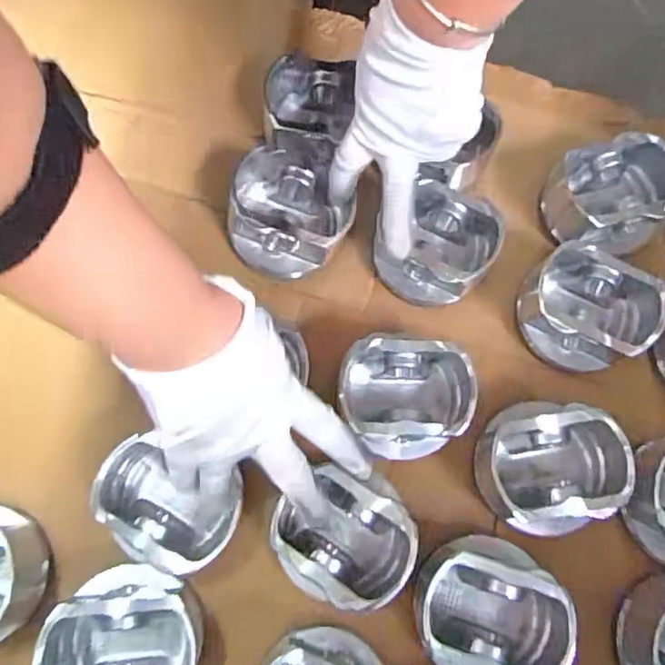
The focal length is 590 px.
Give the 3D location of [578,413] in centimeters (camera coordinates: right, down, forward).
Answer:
(17.2, 5.7, 41.6)

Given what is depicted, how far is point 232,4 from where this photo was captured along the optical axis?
0.567m

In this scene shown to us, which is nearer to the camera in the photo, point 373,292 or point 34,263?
point 34,263

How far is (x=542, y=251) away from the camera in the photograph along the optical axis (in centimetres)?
49.9

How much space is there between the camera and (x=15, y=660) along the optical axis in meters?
0.412

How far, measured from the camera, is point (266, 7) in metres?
0.562

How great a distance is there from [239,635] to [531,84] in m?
0.534

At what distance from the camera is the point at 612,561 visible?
467 millimetres

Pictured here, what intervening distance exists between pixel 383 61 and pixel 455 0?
0.167ft

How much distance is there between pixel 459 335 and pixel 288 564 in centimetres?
22.4

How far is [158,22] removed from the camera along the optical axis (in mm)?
572

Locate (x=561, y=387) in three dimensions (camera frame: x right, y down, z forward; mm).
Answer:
(183, 44, 474)

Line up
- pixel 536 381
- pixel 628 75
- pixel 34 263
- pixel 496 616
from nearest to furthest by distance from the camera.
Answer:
pixel 34 263 < pixel 496 616 < pixel 536 381 < pixel 628 75

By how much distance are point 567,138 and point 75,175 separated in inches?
19.31

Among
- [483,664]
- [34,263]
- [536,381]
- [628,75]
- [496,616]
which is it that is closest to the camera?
[34,263]

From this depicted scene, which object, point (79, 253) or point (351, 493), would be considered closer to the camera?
point (79, 253)

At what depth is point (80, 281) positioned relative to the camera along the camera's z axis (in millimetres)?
236

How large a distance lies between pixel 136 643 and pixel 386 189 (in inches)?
14.16

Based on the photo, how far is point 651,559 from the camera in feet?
1.456

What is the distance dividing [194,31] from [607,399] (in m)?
0.494

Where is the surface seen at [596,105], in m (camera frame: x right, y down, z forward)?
(0.248, -0.213, 0.559)

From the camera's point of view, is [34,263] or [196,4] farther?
[196,4]

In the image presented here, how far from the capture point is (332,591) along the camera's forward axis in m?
0.384
